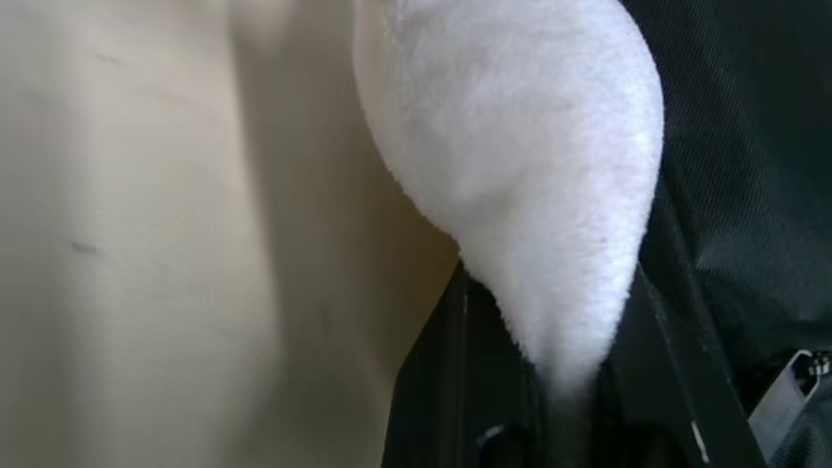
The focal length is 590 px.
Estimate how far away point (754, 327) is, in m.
0.101
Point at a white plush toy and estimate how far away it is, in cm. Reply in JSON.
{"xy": [508, 86], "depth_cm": 6.6}
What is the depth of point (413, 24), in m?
0.072
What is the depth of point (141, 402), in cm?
7.7
